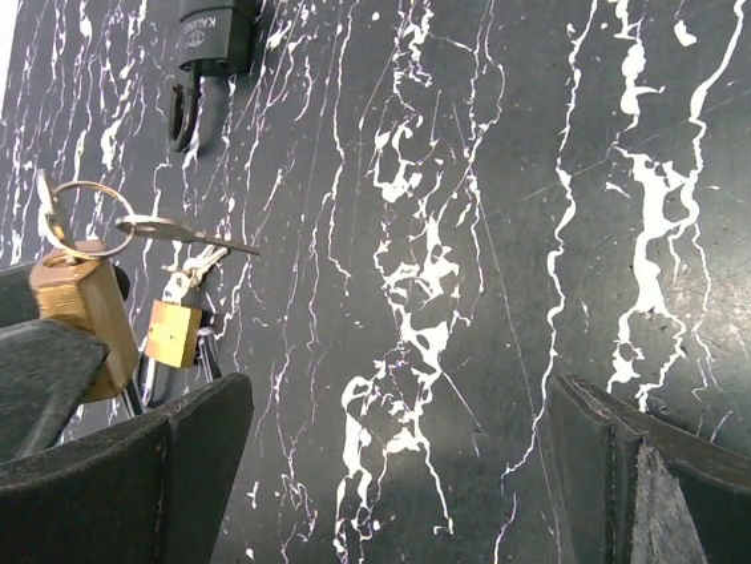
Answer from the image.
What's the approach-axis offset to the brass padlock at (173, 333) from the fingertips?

13.2cm

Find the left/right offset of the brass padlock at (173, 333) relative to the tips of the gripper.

left by 15.5cm

